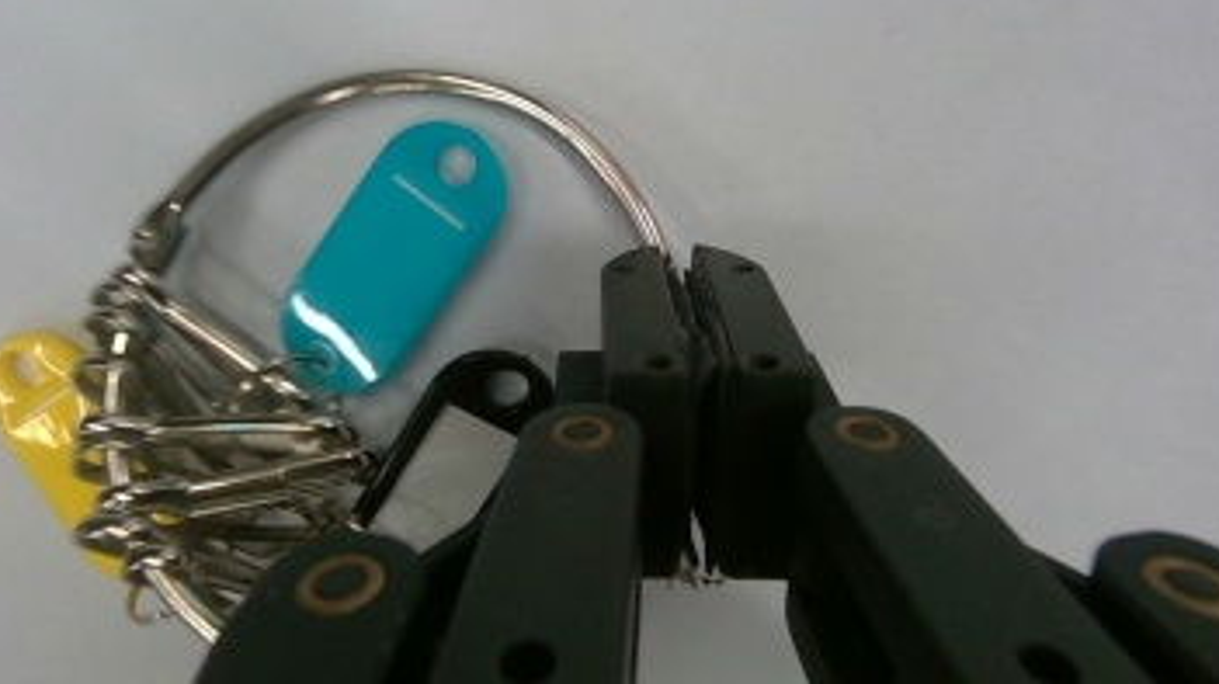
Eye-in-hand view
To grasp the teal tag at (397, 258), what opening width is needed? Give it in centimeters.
The teal tag at (397, 258): about 2.0 cm.

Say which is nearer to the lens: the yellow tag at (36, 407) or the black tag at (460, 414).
The black tag is nearer the lens.

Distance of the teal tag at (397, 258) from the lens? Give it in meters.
It's about 0.114 m away.

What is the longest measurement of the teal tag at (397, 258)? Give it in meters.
close to 0.046 m

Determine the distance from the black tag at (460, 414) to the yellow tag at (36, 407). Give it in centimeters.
7.9 cm or so.

